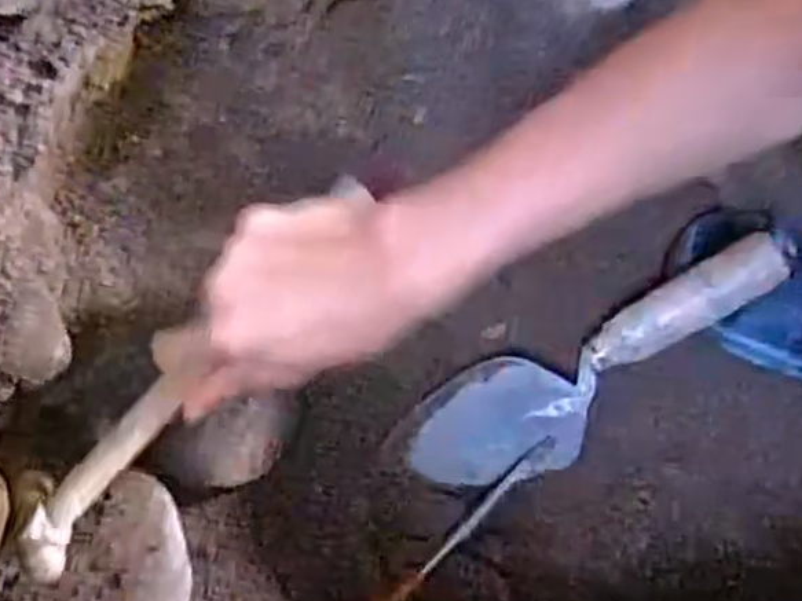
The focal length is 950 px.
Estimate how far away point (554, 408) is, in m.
0.572
